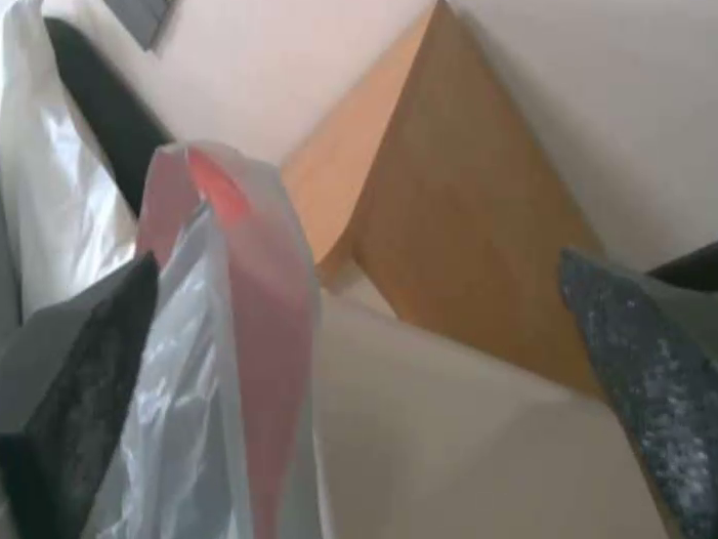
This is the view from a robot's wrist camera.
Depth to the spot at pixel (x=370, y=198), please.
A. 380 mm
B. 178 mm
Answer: A.
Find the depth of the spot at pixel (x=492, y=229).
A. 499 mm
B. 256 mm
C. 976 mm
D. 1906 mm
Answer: A.
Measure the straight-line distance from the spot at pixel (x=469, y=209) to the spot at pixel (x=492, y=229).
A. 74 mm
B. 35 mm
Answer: B.
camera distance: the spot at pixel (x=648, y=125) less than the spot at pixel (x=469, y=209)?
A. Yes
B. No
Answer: B.
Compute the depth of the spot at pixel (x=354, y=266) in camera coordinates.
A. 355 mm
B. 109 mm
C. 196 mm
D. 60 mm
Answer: A.
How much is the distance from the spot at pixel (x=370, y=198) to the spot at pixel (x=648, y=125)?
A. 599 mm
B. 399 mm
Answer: B.
